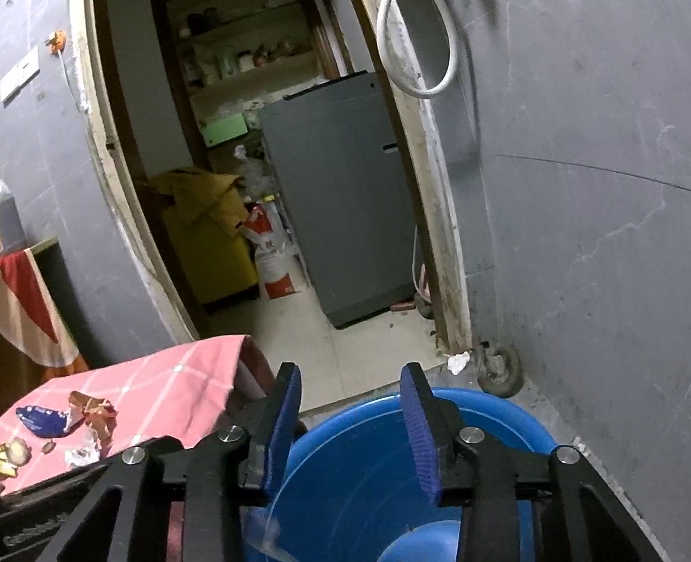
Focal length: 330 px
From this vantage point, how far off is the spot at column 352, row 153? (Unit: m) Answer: About 1.024 m
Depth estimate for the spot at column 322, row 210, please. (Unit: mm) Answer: About 1066 mm
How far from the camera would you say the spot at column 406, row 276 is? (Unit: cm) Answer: About 121.9 cm
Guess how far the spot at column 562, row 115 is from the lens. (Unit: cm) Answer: About 38.3 cm
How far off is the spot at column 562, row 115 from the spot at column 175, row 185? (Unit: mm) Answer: About 1645 mm
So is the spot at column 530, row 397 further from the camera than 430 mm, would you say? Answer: Yes
